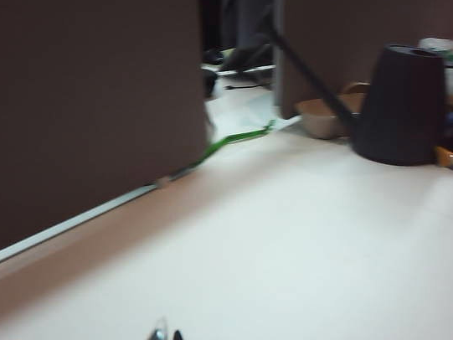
### How long is the dark tapered container seen at <407, 105>, measured along its longest visible side? Reply in plain English.
7.2 inches.

### Compare the shallow bowl seen at <326, 116> with the dark tapered container seen at <407, 105>: which one is closer to the camera? Reply in plain English.
The dark tapered container, by the look of it.

